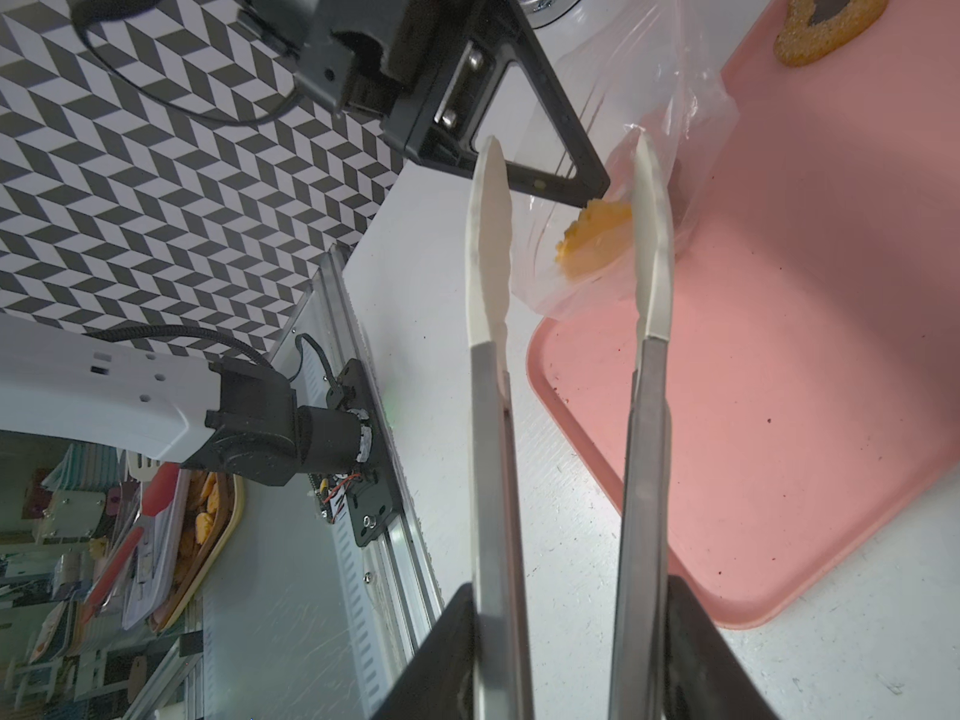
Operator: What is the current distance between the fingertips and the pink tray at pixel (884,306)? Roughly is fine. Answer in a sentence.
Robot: The Euclidean distance from the gripper fingertips to the pink tray at pixel (884,306) is 20 cm.
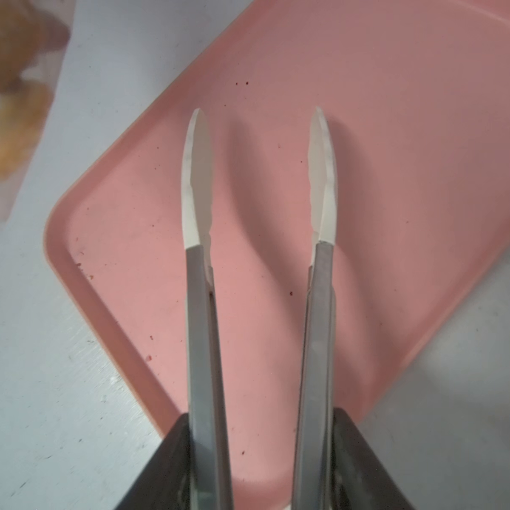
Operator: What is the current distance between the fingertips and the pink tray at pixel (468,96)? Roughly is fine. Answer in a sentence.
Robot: The Euclidean distance from the gripper fingertips to the pink tray at pixel (468,96) is 21 cm.
